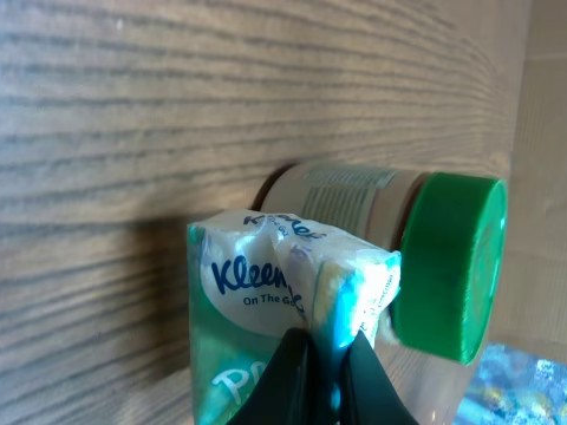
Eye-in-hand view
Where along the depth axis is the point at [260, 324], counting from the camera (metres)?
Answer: 0.100 metres
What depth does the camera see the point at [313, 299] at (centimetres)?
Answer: 8.4 centimetres
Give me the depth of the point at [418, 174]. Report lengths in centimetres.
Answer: 13.3 centimetres
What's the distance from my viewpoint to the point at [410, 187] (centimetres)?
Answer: 12.7 centimetres
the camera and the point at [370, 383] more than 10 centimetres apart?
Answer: no
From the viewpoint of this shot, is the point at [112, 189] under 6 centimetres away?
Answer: no
